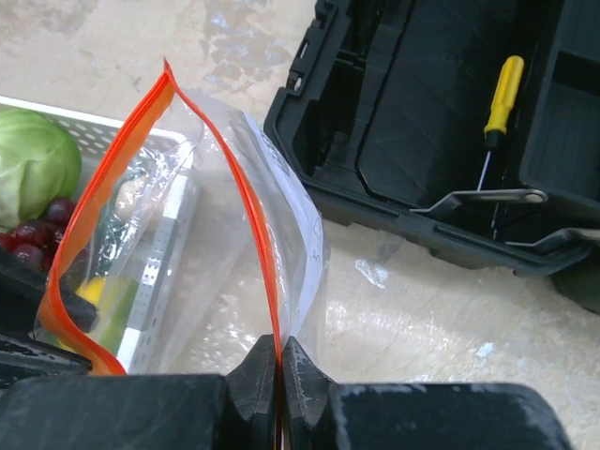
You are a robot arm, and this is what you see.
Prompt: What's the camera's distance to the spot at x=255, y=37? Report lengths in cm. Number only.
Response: 42.3

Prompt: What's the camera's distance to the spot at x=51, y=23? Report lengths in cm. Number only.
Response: 43.2

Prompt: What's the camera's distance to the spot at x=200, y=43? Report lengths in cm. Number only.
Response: 42.2

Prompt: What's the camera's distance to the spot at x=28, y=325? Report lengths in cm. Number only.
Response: 13.6

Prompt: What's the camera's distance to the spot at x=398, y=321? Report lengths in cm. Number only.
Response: 34.8

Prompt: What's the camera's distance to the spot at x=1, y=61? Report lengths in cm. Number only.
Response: 42.1

